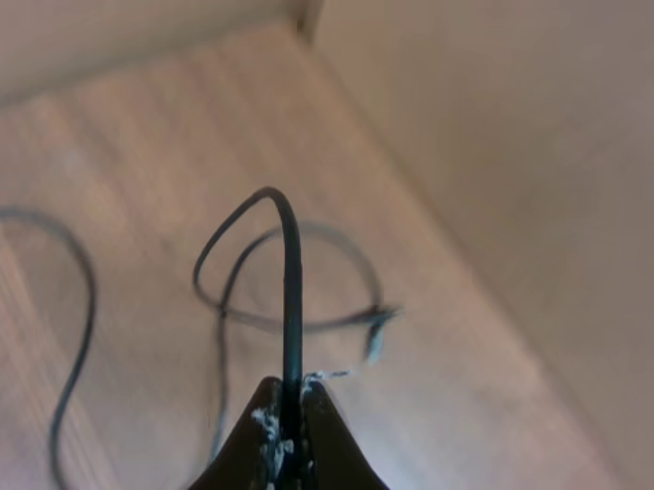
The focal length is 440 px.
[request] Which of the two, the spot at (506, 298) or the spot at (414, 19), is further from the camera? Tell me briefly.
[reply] The spot at (506, 298).
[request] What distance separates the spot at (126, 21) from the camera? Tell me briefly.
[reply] Looks like 43.1 centimeters.
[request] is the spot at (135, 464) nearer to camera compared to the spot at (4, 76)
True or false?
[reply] true
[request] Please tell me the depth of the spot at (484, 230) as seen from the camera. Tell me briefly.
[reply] Close to 43.2 centimeters.
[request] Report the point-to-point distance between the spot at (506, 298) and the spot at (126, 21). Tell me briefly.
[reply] approx 47.1 centimeters
